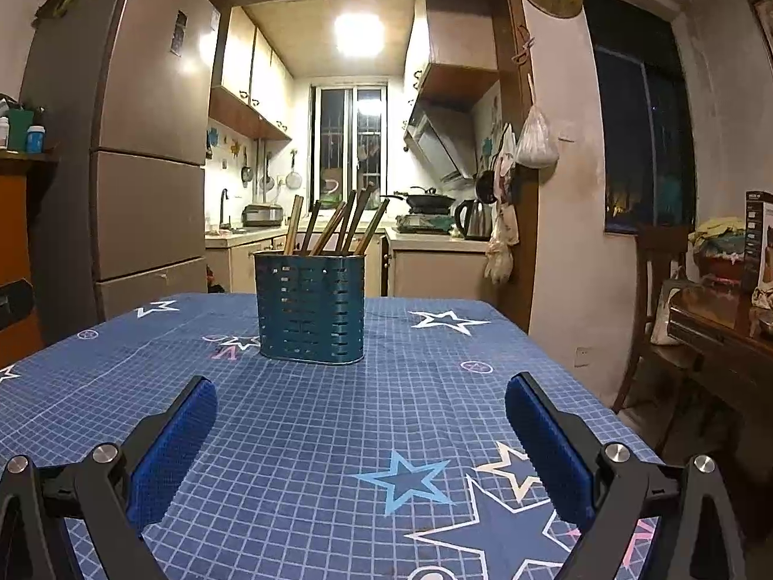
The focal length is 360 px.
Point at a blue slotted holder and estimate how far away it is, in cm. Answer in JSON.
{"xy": [309, 306], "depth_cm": 45.2}
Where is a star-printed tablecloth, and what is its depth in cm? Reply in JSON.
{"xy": [302, 459], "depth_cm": 26.2}
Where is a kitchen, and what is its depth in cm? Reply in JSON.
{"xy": [355, 153], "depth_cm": 359.4}
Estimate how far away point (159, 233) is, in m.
1.02
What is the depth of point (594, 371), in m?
1.42
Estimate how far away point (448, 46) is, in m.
1.50
